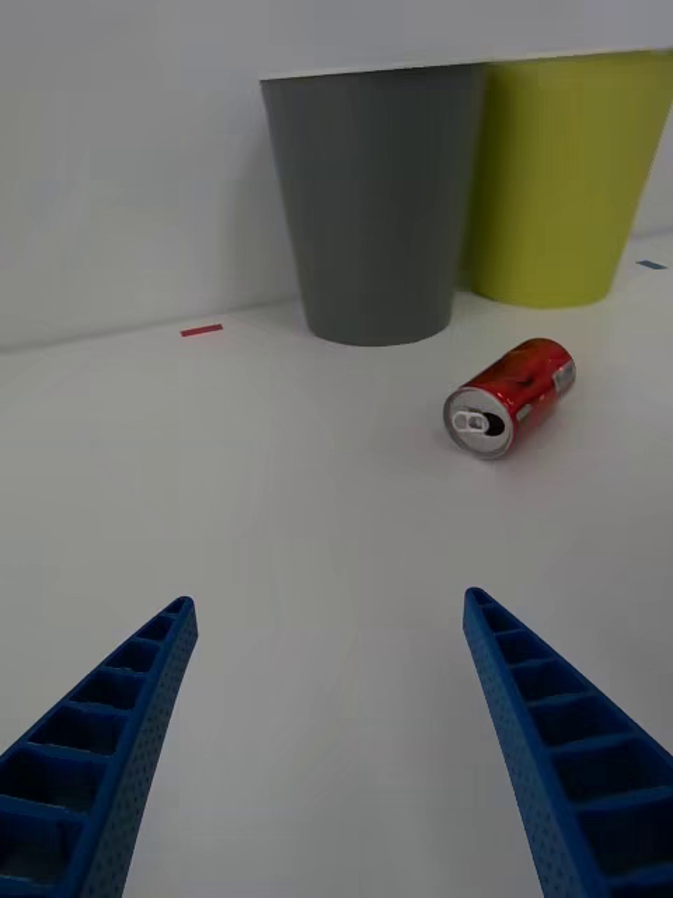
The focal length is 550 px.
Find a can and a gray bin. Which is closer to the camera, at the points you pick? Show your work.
Can: at (490, 413), depth ≈ 36.2 cm
Gray bin: at (375, 194), depth ≈ 45.5 cm
Depths: 36.2 < 45.5
Closer to the camera: can
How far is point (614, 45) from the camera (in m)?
0.639
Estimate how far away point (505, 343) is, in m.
0.534
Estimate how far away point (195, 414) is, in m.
0.453
